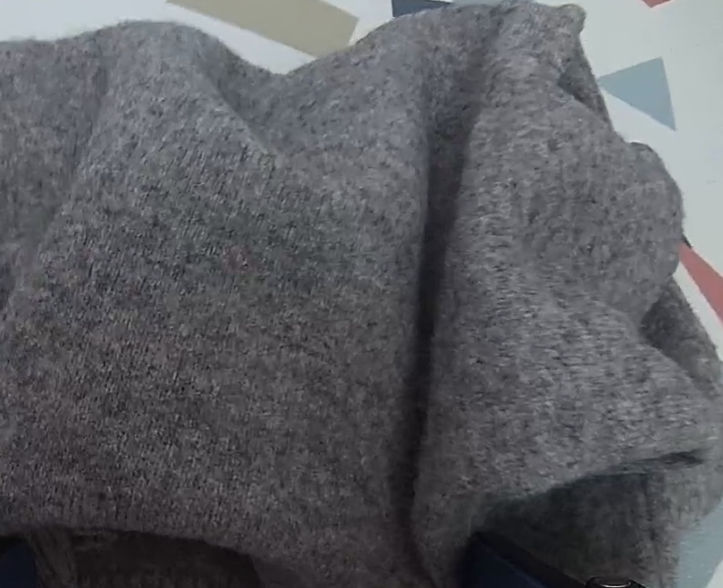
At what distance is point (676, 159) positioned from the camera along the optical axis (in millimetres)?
283

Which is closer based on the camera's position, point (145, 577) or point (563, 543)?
point (563, 543)

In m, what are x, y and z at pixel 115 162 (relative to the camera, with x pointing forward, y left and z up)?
(0.116, 0.044, 0.025)

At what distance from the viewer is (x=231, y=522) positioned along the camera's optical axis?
99 millimetres

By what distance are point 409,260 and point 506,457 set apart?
0.139ft

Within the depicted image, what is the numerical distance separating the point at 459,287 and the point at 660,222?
62mm

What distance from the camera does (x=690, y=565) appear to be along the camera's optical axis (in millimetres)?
184

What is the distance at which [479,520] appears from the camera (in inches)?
4.35

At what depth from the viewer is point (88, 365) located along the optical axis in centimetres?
9.8

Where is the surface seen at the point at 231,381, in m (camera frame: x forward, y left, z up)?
(0.105, 0.021, -0.014)

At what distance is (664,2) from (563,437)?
14.78 inches

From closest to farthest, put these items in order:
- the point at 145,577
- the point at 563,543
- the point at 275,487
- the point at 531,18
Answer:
the point at 275,487
the point at 563,543
the point at 145,577
the point at 531,18

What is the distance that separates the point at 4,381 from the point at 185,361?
30 mm

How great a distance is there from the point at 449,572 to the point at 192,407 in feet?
0.176

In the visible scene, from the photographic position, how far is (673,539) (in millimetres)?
125

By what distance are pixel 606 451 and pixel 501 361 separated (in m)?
0.024

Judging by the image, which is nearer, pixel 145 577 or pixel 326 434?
pixel 326 434

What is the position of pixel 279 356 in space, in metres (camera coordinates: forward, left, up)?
(0.110, 0.014, -0.010)

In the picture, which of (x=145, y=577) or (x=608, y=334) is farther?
(x=145, y=577)

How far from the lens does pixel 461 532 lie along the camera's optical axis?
10.8 cm

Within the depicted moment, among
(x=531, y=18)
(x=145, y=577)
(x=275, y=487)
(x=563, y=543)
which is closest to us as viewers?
(x=275, y=487)

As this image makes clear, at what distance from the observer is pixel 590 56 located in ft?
1.026

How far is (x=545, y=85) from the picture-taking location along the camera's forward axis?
0.519 feet
